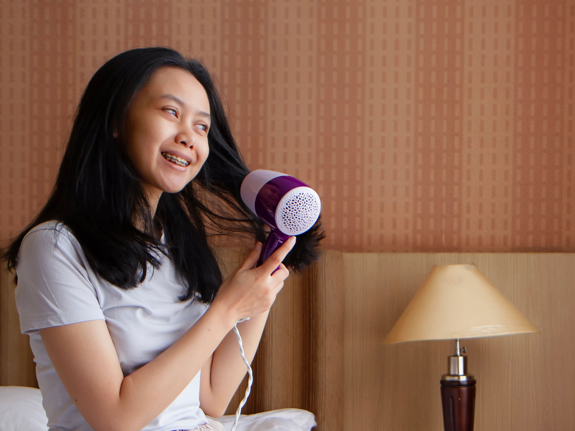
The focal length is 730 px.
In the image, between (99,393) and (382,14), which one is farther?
(382,14)

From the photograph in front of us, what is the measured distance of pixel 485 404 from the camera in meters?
2.23

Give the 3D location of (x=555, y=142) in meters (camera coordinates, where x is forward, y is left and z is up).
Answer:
(2.30, -0.86, 0.24)

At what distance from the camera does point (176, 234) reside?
1.36 meters

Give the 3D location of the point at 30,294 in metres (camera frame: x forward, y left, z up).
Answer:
(1.09, 0.37, -0.11)

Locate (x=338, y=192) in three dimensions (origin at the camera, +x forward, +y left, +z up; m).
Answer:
(2.42, -0.17, 0.08)

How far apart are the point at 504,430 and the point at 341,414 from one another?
510mm

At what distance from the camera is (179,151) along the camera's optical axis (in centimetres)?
122

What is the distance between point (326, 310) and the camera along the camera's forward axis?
7.37 feet

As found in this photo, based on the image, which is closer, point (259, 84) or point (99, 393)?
point (99, 393)

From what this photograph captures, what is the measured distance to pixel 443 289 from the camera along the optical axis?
1.98m

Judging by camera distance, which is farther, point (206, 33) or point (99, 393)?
point (206, 33)

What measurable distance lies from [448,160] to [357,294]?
1.74 ft

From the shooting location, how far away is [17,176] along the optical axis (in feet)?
8.62

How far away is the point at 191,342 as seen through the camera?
111 cm

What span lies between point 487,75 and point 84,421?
1.73 m

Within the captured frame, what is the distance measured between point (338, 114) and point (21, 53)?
44.2 inches

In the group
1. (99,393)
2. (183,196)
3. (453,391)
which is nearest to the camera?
(99,393)

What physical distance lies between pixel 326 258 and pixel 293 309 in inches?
7.6

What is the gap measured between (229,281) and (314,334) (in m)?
1.10

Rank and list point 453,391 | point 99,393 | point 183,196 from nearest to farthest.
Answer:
point 99,393 < point 183,196 < point 453,391

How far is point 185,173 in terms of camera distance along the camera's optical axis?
4.08 feet

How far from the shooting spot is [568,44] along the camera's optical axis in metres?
2.31
